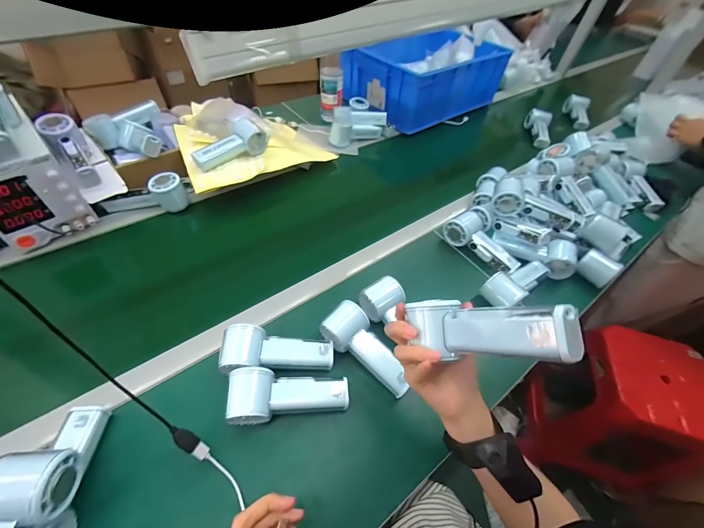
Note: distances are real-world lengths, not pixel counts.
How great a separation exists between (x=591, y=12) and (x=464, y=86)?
843 mm

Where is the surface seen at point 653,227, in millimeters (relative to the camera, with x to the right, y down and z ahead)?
(770, -92, 779)

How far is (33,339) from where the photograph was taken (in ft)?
2.00

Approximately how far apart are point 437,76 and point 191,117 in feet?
2.19

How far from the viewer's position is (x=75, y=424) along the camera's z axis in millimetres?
352

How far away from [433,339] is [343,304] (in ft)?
0.61

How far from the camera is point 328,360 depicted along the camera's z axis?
0.43 meters

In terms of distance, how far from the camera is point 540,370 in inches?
43.82

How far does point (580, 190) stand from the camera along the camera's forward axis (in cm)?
67.5

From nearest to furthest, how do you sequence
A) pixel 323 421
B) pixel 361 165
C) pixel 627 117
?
pixel 323 421, pixel 361 165, pixel 627 117

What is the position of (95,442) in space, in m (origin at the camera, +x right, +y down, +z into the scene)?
(-0.299, 0.208, 0.356)

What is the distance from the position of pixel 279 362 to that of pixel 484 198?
21.50 inches

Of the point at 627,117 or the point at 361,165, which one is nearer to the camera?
the point at 361,165

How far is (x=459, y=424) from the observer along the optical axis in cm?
32.5

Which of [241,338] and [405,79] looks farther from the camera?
[405,79]

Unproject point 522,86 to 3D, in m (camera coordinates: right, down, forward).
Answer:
(0.754, -0.783, 1.347)

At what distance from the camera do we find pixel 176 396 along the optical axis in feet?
1.26

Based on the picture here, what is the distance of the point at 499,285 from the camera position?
20.69 inches

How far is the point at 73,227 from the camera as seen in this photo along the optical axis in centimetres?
55.9

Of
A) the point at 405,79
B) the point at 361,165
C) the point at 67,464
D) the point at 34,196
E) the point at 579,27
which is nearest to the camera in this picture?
the point at 67,464

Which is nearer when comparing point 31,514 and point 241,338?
point 31,514

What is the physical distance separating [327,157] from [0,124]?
0.58 m

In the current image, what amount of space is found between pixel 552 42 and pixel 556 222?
1.30m
